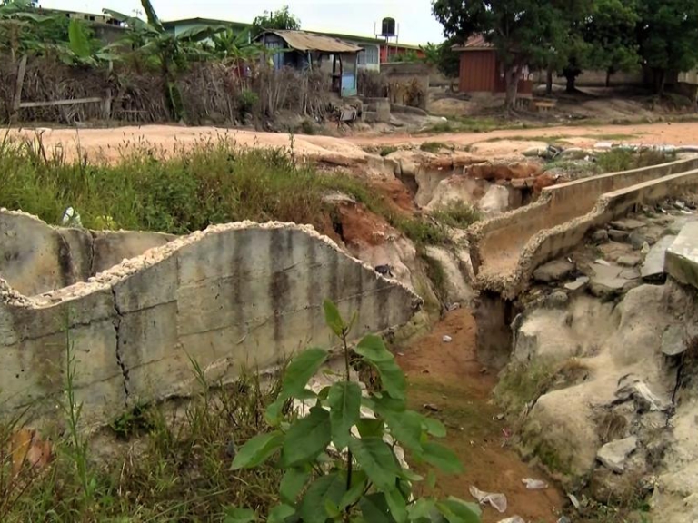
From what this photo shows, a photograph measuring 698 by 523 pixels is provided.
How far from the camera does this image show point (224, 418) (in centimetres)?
425

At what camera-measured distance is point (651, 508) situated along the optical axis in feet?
13.6

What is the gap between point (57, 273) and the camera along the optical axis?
511 centimetres

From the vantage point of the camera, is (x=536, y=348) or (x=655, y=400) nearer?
(x=655, y=400)

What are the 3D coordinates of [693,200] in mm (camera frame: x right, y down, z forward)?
(5049, -898, 9846)

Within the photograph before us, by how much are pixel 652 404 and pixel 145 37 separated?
16013 mm

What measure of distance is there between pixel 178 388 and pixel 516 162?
9.61 metres

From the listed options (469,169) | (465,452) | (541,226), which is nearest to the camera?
(465,452)

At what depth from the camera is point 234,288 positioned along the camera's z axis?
18.2 feet

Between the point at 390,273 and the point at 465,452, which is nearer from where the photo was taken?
the point at 465,452

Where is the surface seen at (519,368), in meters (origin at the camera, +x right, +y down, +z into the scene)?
(1.66, 1.04, 6.59)

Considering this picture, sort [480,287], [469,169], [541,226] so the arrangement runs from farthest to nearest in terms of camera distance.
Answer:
[469,169], [541,226], [480,287]

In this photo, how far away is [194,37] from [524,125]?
476 inches

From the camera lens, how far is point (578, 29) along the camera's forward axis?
29853 mm

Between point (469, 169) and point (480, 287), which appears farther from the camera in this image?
point (469, 169)

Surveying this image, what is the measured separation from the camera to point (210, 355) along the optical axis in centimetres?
539

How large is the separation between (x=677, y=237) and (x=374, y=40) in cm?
3615

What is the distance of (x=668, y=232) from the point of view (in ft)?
25.4

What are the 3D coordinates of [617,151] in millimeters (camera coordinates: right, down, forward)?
(5745, -2361, 14441)

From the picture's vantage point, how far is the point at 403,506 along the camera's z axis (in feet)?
8.11

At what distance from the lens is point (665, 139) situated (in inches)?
782

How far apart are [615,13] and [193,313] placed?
29906 mm

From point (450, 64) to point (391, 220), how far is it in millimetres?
25324
